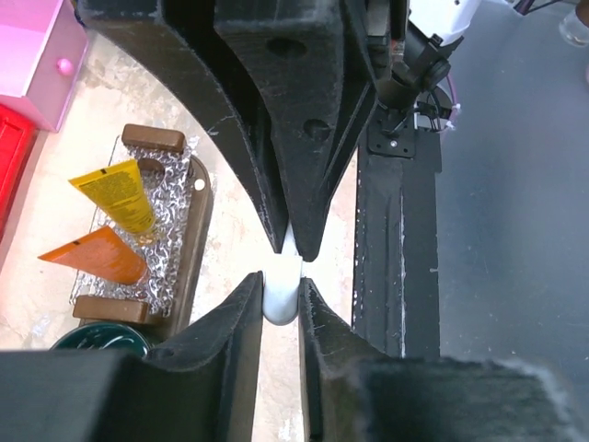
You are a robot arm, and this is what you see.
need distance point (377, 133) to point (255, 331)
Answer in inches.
roughly 17.7 in
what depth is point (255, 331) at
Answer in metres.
roughly 0.115 m
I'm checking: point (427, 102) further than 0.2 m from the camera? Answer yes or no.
yes
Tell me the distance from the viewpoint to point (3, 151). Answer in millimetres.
roughly 391 mm
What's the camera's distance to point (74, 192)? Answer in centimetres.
roughly 43.1 cm
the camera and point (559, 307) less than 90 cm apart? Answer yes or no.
yes
